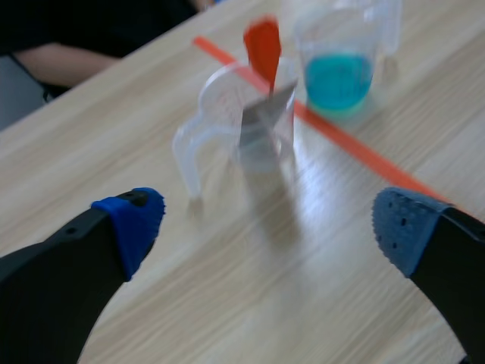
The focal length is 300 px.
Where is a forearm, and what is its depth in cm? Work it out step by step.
Location: (57, 64)
Opposite edges: (59, 85), (68, 46)
Size in the image = √((68 − 59)² + (85 − 46)²) = 40 px
True size ≈ 8.6 cm
Depth = focal length × true size ÷ size in the image = 300 × 8.6 ÷ 40 = 64.5 cm
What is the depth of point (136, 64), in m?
0.51
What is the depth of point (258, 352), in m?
0.24
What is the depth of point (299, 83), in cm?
39.9
